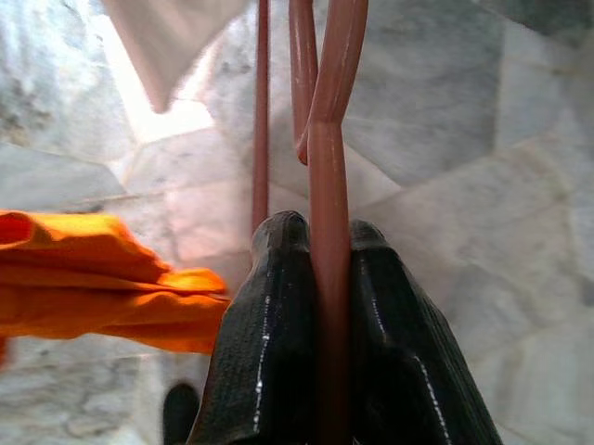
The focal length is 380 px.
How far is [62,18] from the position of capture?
35.77 inches

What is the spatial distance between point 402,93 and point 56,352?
2.766ft

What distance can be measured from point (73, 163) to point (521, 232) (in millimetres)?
925

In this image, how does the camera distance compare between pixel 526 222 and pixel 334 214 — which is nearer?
pixel 334 214

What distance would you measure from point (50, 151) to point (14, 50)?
12.13 inches

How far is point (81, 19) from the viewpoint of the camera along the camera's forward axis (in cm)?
90.2

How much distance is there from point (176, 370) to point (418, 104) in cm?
70.3

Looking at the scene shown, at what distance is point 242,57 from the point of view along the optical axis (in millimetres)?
828

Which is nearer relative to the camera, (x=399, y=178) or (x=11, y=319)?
(x=11, y=319)

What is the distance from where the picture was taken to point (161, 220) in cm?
73.1

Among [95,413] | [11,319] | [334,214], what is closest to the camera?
[334,214]

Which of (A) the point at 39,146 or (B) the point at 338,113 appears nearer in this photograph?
(B) the point at 338,113

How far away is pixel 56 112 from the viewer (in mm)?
830

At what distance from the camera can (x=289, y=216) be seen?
0.266 ft

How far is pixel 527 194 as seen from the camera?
755mm

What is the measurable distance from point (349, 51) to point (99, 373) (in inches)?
29.18

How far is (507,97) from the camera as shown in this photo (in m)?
0.796

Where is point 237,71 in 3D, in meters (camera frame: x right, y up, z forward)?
(-0.133, 0.322, 0.819)

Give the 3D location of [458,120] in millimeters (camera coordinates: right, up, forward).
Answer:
(339, 207, 787)

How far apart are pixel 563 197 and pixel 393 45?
1.573 feet

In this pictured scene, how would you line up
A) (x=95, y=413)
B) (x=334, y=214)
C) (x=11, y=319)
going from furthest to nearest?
(x=95, y=413) → (x=11, y=319) → (x=334, y=214)

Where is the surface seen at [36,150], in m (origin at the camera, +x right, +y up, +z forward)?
(-0.565, 0.148, 0.806)

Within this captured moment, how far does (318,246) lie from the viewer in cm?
7.2
